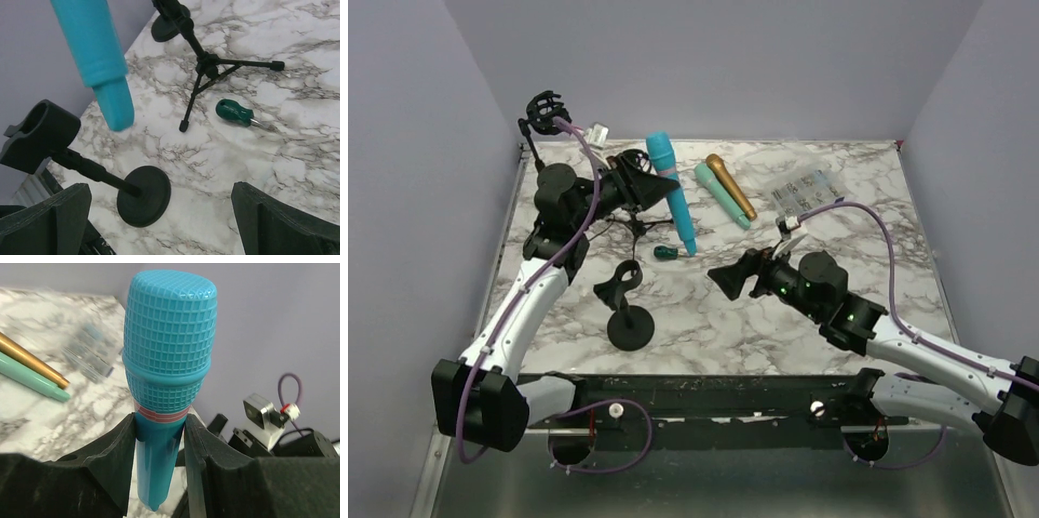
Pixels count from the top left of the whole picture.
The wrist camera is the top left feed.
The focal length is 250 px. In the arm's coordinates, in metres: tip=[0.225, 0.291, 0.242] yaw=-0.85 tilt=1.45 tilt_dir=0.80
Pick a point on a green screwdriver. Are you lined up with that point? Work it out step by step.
Green screwdriver: at (237, 112)
Going straight down, the gripper lands at: (259, 253)
Offset right in the image ~ 0.013 m, ignoring height (the point only appears left of the landing spot because of the viewpoint)
Offset up in the image ~ 0.199 m
Image right, in the arm's axes = (cos(yaw), sin(yaw)) = (cos(-0.85), sin(-0.85)) = (0.660, -0.751)
Image up, in the arm's axes = (-sin(yaw), cos(yaw)) = (0.751, 0.660)
Move = offset right * image right + offset up * image up = 0.013 * (0.660, -0.751) + 0.199 * (0.751, 0.660) = (0.158, 0.122) m
Goal = tip + move = (0.225, 0.291) + (0.158, 0.122) = (0.383, 0.413) m
Length of the move = sqrt(0.158**2 + 0.122**2) = 0.200 m
Lined up (within 0.02 m)? 0.200 >= 0.02, so no
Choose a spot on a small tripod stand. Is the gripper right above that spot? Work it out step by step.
Small tripod stand: at (205, 65)
Going straight down, the gripper lands at: (259, 253)
Offset right in the image ~ -0.016 m
Offset up in the image ~ 0.285 m
Image right, in the arm's axes = (cos(yaw), sin(yaw)) = (cos(-0.85), sin(-0.85)) = (0.660, -0.751)
Image up, in the arm's axes = (-sin(yaw), cos(yaw)) = (0.751, 0.660)
Move = offset right * image right + offset up * image up = -0.016 * (0.660, -0.751) + 0.285 * (0.751, 0.660) = (0.203, 0.200) m
Goal = tip + move = (0.225, 0.291) + (0.203, 0.200) = (0.428, 0.491) m
Length of the move = sqrt(0.203**2 + 0.200**2) = 0.285 m
Lined up (within 0.02 m)? 0.285 >= 0.02, so no
